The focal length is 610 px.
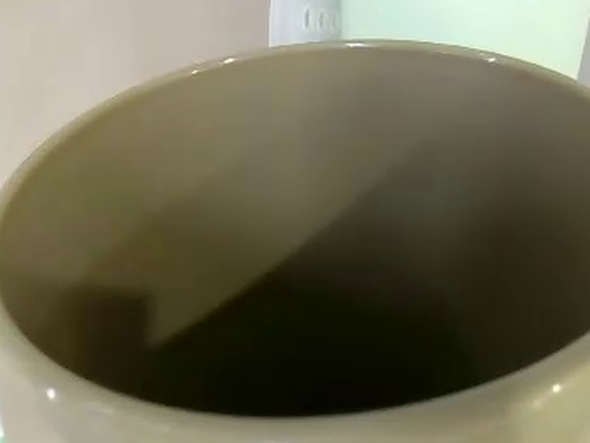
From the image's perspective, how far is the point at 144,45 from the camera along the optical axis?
0.885 feet

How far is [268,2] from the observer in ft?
0.808

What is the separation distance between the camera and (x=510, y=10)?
0.215 meters

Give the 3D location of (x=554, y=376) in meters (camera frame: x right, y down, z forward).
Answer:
(0.022, 0.013, 0.046)

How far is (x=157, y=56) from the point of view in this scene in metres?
0.269

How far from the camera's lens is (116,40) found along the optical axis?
0.899 feet

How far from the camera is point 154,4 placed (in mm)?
264

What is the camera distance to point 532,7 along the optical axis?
0.697ft

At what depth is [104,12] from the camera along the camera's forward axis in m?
0.273

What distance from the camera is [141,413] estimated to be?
1.95 inches
